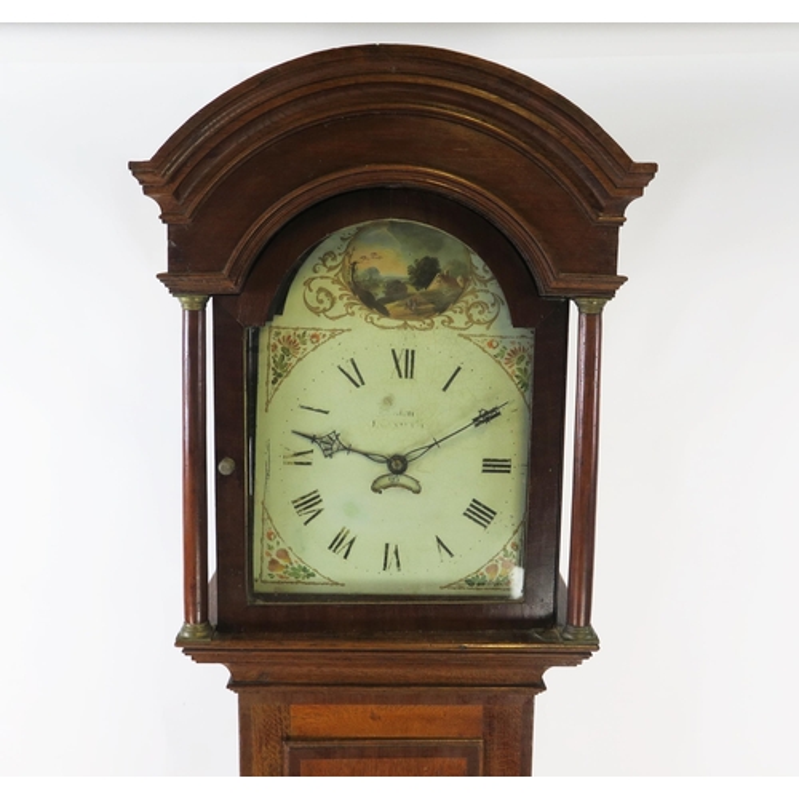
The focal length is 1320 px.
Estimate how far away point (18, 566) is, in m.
1.766
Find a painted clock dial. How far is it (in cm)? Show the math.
Pixel: (390, 424)
Edges: (384, 596), (397, 219)
Size in the image = sqrt((397 - 384)**2 + (596 - 219)**2) = 377 px
Actual size ~ 41.7 cm
Depth = focal length * actual size / size in the image = 1320 * 41.7 / 377 = 146.0 cm
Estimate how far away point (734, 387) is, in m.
1.734
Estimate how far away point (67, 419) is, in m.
1.740
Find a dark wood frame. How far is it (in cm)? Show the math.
Pixel: (237, 433)
Edges: (377, 628), (400, 190)
Size in the image = sqrt((400 - 377)**2 + (628 - 190)**2) = 439 px
Actual size ~ 48.2 cm
Depth = focal length * actual size / size in the image = 1320 * 48.2 / 439 = 144.9 cm
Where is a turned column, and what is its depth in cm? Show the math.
Pixel: (194, 472)
Edges: (194, 296), (197, 638)
Size in the image = sqrt((197 - 194)**2 + (638 - 296)**2) = 342 px
Actual size ~ 37.2 cm
Depth = focal length * actual size / size in the image = 1320 * 37.2 / 342 = 143.6 cm
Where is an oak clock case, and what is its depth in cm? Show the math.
Pixel: (387, 403)
Edges: (381, 774), (393, 45)
Size in the image = sqrt((393 - 381)**2 + (774 - 45)**2) = 729 px
Actual size ~ 80.0 cm
Depth = focal length * actual size / size in the image = 1320 * 80.0 / 729 = 144.9 cm
